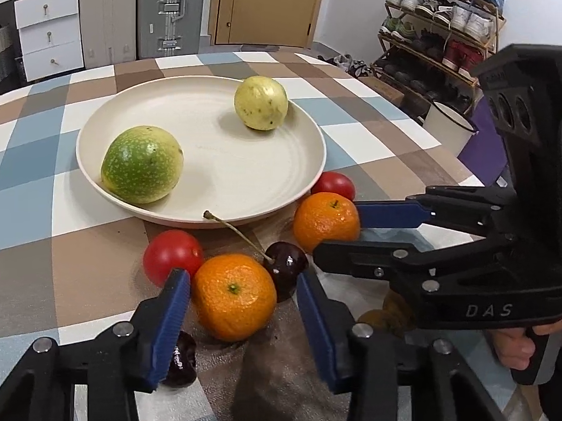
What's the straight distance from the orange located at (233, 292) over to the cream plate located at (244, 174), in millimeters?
Best guess: 139 millimeters.
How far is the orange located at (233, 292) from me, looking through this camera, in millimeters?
135 millimeters.
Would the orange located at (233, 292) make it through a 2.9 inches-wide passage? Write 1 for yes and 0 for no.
1
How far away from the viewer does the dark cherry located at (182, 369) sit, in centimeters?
The depth is 12 centimeters.
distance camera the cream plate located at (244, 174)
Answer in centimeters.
The camera is 25 centimeters from the cream plate located at (244, 174).
